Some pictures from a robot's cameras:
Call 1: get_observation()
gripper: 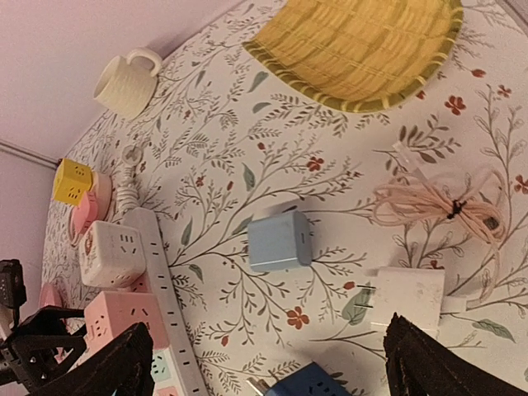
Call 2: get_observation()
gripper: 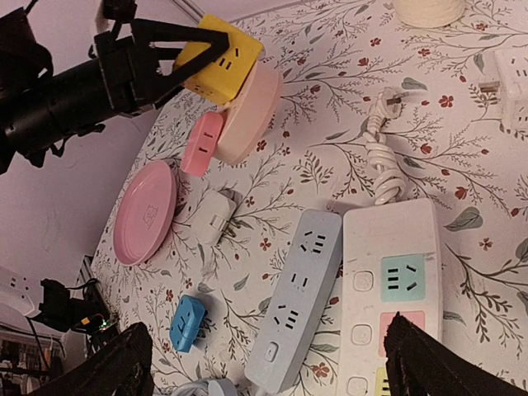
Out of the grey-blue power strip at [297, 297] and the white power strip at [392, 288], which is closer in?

the white power strip

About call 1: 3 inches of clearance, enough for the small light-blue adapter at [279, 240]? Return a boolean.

true

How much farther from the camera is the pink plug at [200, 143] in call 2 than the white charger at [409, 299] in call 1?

3.0 inches

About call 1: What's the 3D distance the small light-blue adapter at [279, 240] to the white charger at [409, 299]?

3.9 inches

